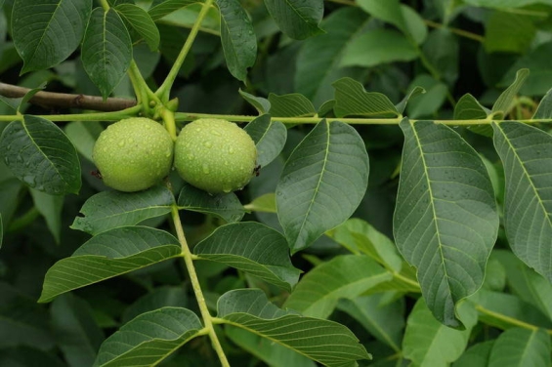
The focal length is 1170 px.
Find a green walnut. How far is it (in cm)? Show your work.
Position in the image: (215, 155)
Endpoints: (176, 142), (254, 170)
Span in the image = √((254 - 176)² + (170 - 142)²) = 83 px
Physical span ≈ 4.2 cm
Depth = focal length × physical span / span in the image = 1170 × 4.2 / 83 = 59.2 cm
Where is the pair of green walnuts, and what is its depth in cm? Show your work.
Position in the image: (190, 154)
Endpoints: (92, 154), (256, 156)
Span in the image = √((256 - 92)² + (156 - 154)²) = 164 px
Physical span ≈ 8.3 cm
Depth = focal length × physical span / span in the image = 1170 × 8.3 / 164 = 59.2 cm
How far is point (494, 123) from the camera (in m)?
0.61
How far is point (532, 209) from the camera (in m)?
0.58
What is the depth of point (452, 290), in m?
0.55
